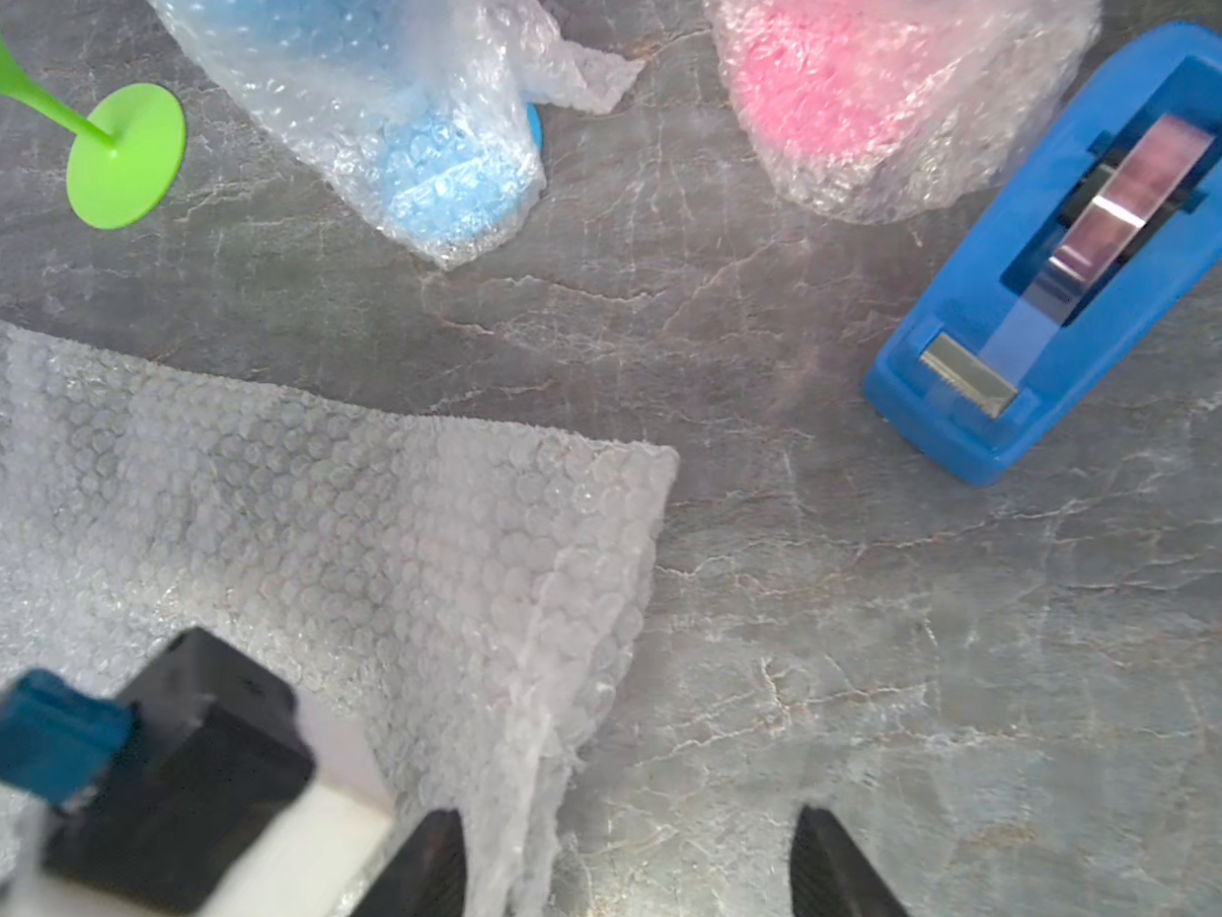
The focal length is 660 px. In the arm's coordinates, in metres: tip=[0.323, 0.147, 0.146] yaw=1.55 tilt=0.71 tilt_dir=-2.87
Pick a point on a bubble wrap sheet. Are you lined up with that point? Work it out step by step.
Bubble wrap sheet: pixel (902, 17)
Spot straight below the gripper: (723, 728)
Error right in the picture ~ 0.063 m
Error up in the picture ~ 0.191 m
Picture right, in the arm's axes = (cos(yaw), sin(yaw)) = (cos(1.55), sin(1.55)) = (0.021, 1.000)
Picture up, in the arm's axes = (-sin(yaw), cos(yaw)) = (-1.000, 0.021)
Move = error right * picture right + error up * picture up = 0.063 * (0.021, 1.000) + 0.191 * (-1.000, 0.021) = (-0.190, 0.067) m
New position = tip + move = (0.323, 0.147) + (-0.190, 0.067) = (0.133, 0.214) m
Length of the move = sqrt((-0.190)**2 + 0.067**2) = 0.201 m
Lined up (within 0.02 m)? 0.201 >= 0.02, so no
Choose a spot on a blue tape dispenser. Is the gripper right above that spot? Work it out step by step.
Blue tape dispenser: pixel (1179, 144)
Spot straight below the gripper: (723, 728)
Error right in the picture ~ 0.122 m
Error up in the picture ~ 0.139 m
Picture right, in the arm's axes = (cos(yaw), sin(yaw)) = (cos(1.55), sin(1.55)) = (0.021, 1.000)
Picture up, in the arm's axes = (-sin(yaw), cos(yaw)) = (-1.000, 0.021)
Move = error right * picture right + error up * picture up = 0.122 * (0.021, 1.000) + 0.139 * (-1.000, 0.021) = (-0.136, 0.125) m
New position = tip + move = (0.323, 0.147) + (-0.136, 0.125) = (0.187, 0.272) m
Length of the move = sqrt((-0.136)**2 + 0.125**2) = 0.185 m
Lined up (within 0.02 m)? 0.185 >= 0.02, so no
